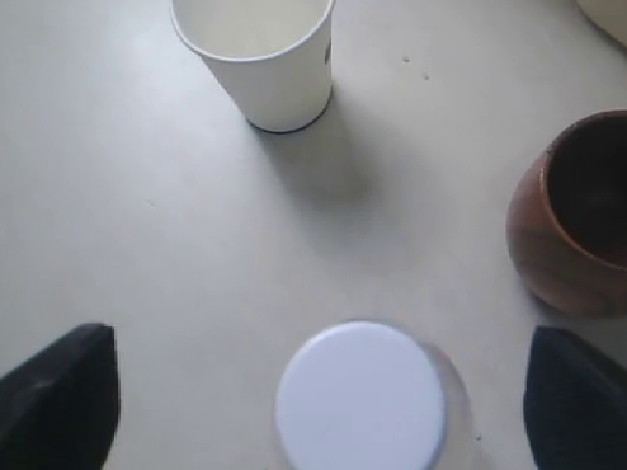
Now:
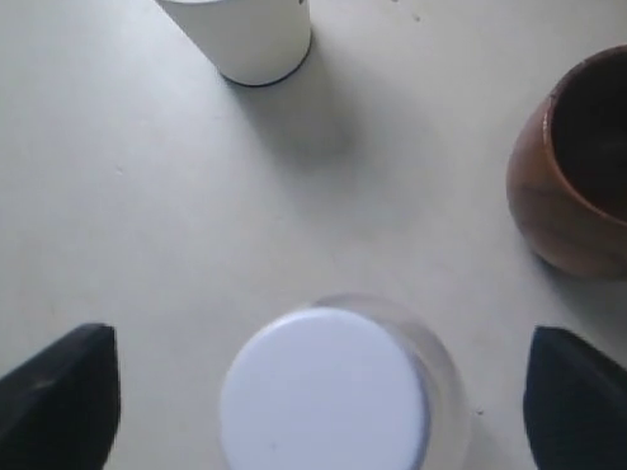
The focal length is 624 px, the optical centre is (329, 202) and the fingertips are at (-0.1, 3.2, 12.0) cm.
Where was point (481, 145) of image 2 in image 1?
[482, 193]
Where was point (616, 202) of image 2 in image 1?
[603, 246]
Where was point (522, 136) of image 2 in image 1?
[520, 186]
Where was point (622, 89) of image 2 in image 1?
[608, 149]
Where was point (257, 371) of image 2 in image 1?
[307, 371]
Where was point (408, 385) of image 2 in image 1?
[432, 385]
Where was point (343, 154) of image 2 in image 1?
[357, 197]
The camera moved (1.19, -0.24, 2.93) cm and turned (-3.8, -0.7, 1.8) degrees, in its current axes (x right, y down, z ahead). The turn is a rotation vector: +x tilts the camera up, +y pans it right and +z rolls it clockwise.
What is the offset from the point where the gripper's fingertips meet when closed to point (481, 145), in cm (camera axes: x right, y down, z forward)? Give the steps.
Match in image 1: (482, 193)
Lens distortion: small
Corrected for the turn = (482, 193) rotated by (3.8, 0.7, -1.8) degrees = (490, 146)
Disparity in x = 490 - 481 = 9 px, too small to triangulate
Estimated depth ≈ 28.8 cm
Right of the camera = (x - centre x) · depth / focal length = (481 - 329) · 28.8 / 624 = 7.0 cm
Down from the camera = (y - centre y) · depth / focal length = (145 - 202) · 28.8 / 624 = -2.6 cm
From the fingertips = (right, down, depth) - fingertips = (7.0, -2.6, 28.8) - (-0.1, 3.2, 12.0) = (7.1, -5.8, 16.8) cm
Is that point where the fingertips would close? no
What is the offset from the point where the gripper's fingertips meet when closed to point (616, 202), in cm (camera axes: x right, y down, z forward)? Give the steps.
Match in image 1: (603, 246)
Lens distortion: small
Corrected for the turn = (603, 246) rotated by (3.8, 0.7, -1.8) degrees = (612, 196)
Disparity in y = 196 - 202 = -6 px, too small to triangulate
Estimated depth ≈ 26.0 cm
Right of the camera ≈ 11.8 cm
Down from the camera ≈ 0.0 cm
From the fingertips = (right, down, depth) - fingertips = (11.8, 0.0, 26.0) - (-0.1, 3.2, 12.0) = (11.9, -3.2, 14.0) cm
Is that point where the fingertips would close? no
